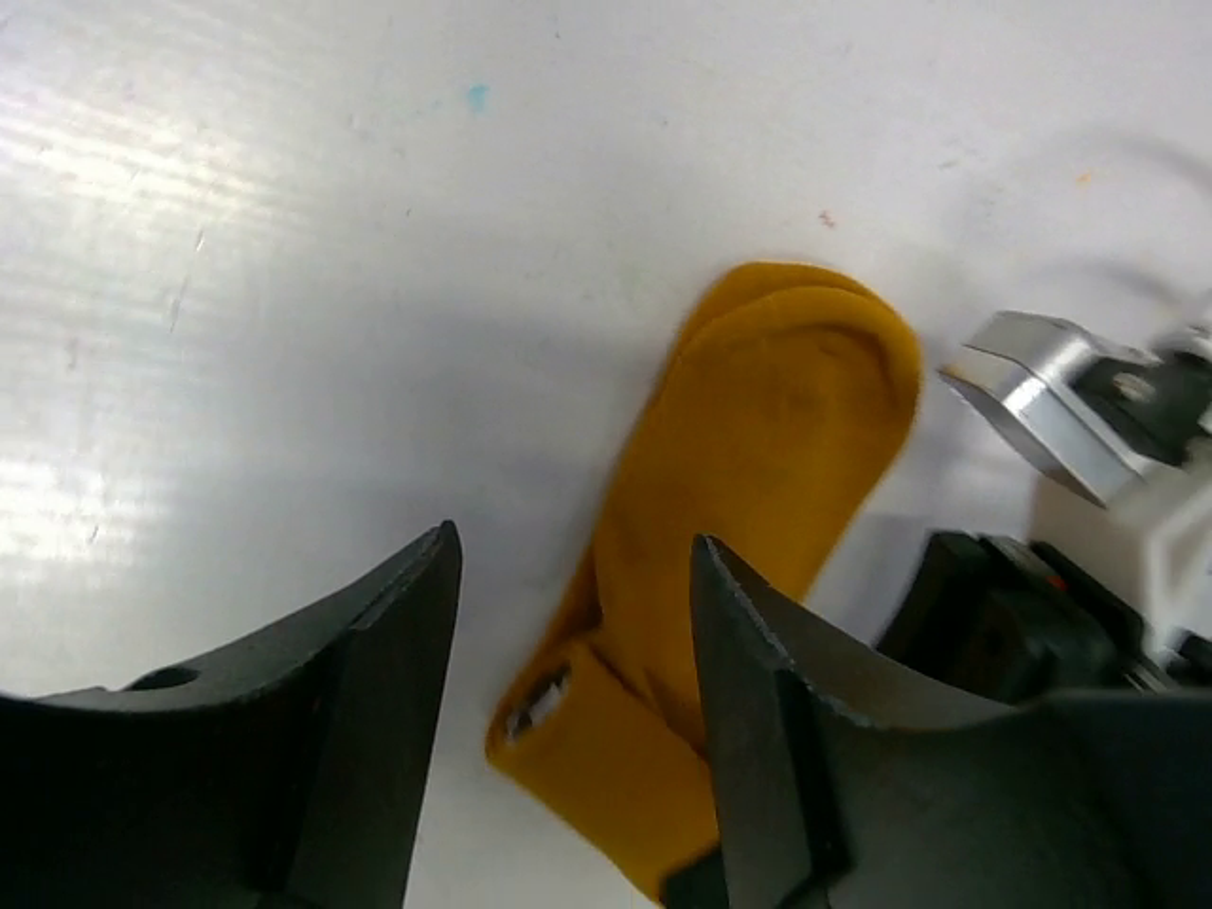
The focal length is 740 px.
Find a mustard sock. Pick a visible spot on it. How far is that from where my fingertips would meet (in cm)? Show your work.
Where the fingertips would meet: pixel (573, 547), depth ≈ 14.9 cm
Mustard sock: pixel (777, 417), depth ≈ 21.5 cm
Ahead = object depth - fingertip depth = 21.5 - 14.9 = 6.6 cm
Right of the fingertips ≈ 5.6 cm
Down from the fingertips ≈ -3.0 cm
Straight-line distance = √(ahead² + right² + down²) = √(6.6² + 5.6² + (-3.0)²) = 9.2 cm
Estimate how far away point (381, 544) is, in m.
0.18
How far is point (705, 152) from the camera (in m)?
0.20
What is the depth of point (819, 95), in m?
0.21
